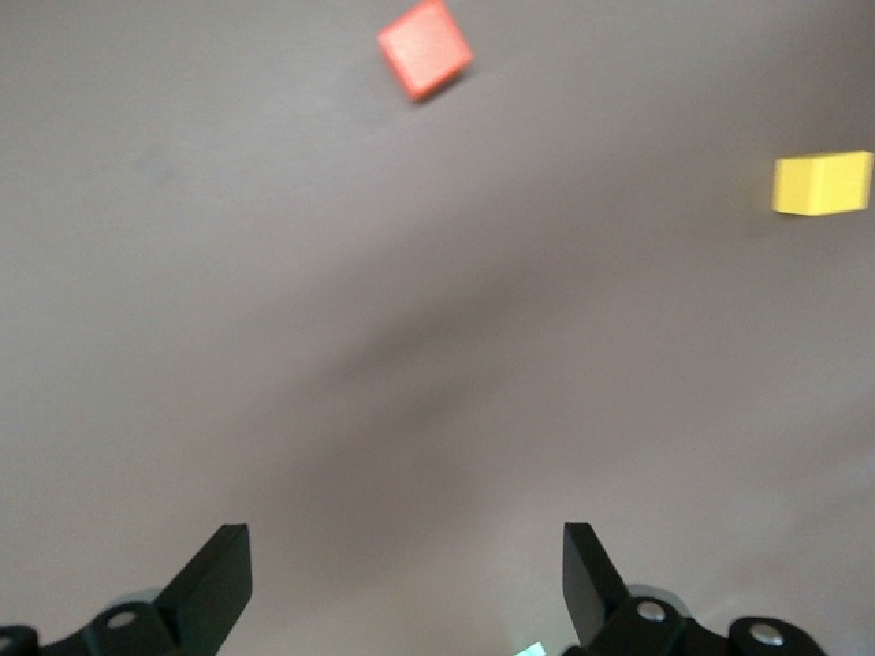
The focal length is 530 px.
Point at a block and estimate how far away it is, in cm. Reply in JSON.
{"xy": [825, 183], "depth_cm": 45.3}
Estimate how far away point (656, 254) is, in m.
0.505
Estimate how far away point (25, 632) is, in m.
0.099
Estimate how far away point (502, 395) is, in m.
0.526
